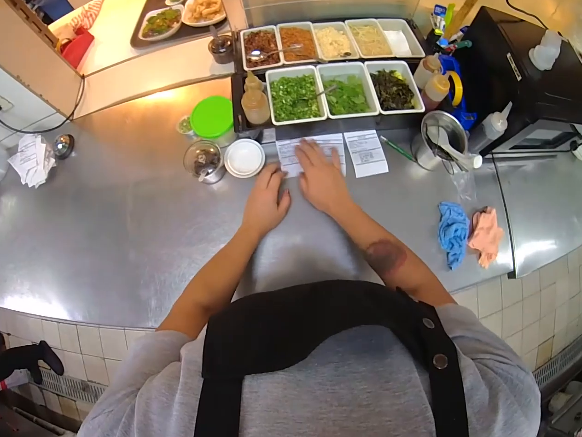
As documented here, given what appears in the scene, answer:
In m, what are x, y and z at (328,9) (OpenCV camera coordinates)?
(0.107, -0.504, 0.556)

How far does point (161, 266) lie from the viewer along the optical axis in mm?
583

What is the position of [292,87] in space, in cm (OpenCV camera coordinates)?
(0.9, -29.3, 59.1)

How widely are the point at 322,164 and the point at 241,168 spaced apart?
0.170m

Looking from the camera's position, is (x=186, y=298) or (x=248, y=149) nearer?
(x=186, y=298)

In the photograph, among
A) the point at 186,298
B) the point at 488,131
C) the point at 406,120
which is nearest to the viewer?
the point at 186,298

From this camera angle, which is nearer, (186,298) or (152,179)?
(186,298)

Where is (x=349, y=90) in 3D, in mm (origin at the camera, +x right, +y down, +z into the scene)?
(137, -286, 589)

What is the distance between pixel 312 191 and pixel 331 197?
4.0cm

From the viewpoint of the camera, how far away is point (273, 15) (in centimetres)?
58.3

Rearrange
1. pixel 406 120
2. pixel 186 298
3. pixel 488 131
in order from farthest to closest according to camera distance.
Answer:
pixel 406 120 → pixel 488 131 → pixel 186 298

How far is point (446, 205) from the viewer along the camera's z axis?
57.8cm

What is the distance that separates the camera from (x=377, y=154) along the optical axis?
0.614 m

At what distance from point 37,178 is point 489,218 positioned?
4.005 feet

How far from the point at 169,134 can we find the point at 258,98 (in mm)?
291

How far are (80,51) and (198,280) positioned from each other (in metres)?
0.986

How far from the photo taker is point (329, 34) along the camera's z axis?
1.931 feet

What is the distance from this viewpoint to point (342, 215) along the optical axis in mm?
512

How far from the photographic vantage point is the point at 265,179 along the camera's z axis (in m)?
0.560

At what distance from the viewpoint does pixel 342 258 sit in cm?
60.3

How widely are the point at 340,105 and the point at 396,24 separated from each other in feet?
1.056

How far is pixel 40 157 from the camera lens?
56.6 centimetres

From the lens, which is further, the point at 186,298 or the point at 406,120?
the point at 406,120
